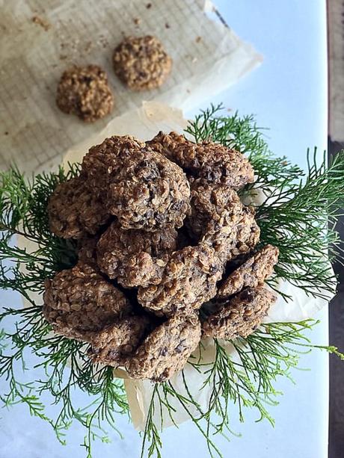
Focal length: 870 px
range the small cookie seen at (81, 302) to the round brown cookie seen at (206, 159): 157 mm.
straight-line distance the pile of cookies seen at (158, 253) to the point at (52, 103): 425 mm.
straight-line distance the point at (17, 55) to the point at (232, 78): 266 mm.
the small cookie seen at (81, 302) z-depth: 712 mm.
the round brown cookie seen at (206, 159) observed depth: 724 mm.
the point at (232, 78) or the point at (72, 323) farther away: The point at (232, 78).
